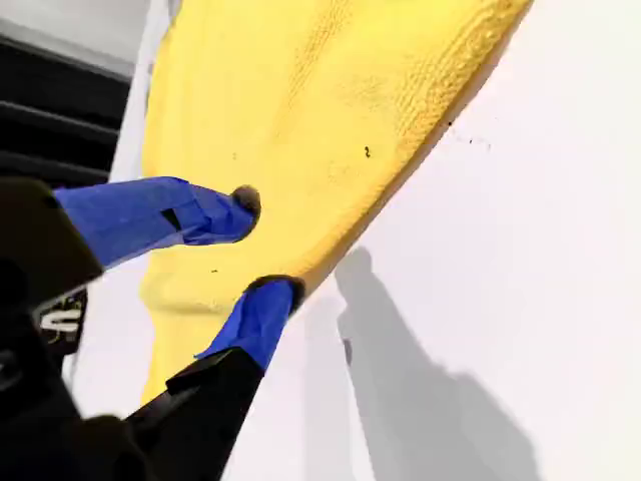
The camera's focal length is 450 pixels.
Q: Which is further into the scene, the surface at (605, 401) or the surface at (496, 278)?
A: The surface at (496, 278).
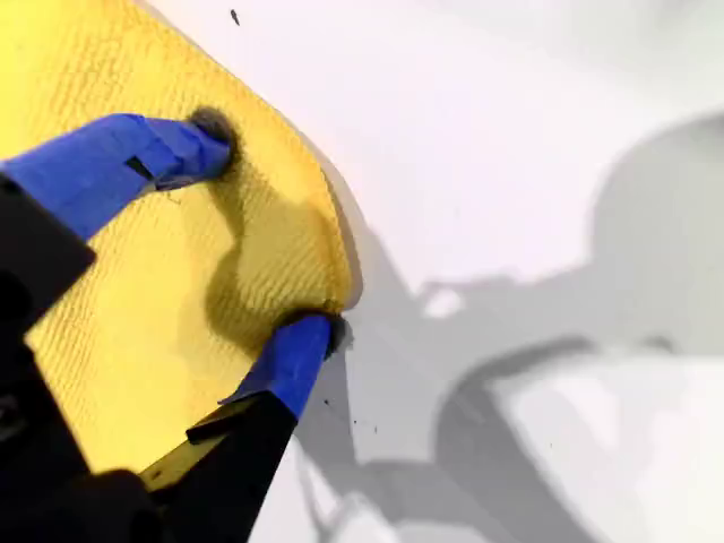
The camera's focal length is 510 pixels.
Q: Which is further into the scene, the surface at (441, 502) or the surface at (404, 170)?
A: The surface at (441, 502).
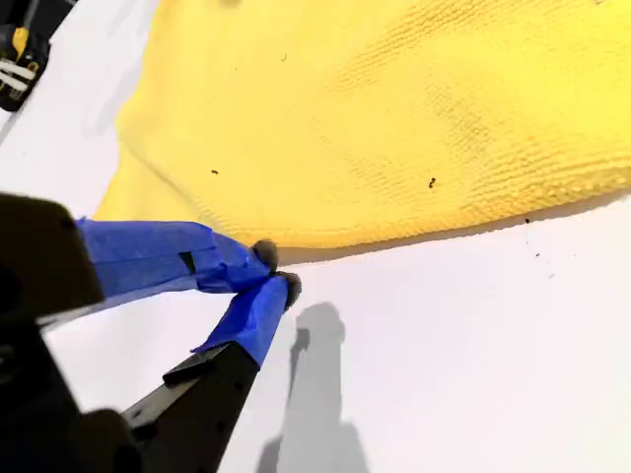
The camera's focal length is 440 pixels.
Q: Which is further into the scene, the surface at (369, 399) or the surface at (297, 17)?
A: The surface at (297, 17).
